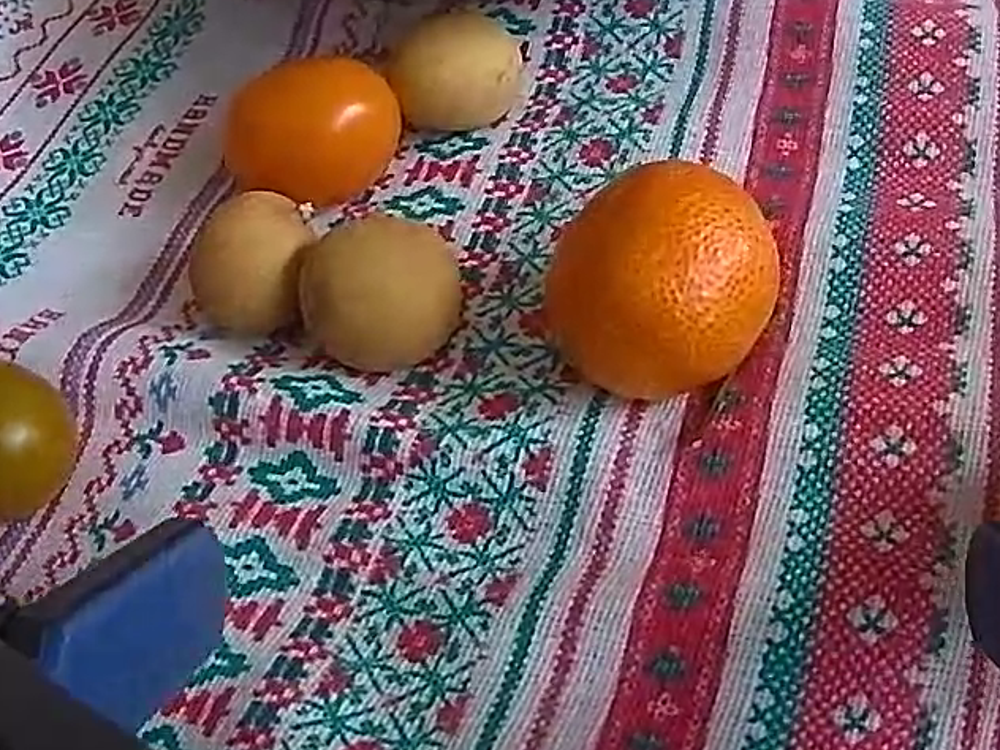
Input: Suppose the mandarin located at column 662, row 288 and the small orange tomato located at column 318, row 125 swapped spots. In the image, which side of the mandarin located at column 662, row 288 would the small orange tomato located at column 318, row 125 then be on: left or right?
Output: Right
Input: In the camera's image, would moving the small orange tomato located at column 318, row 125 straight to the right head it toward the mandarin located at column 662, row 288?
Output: Yes
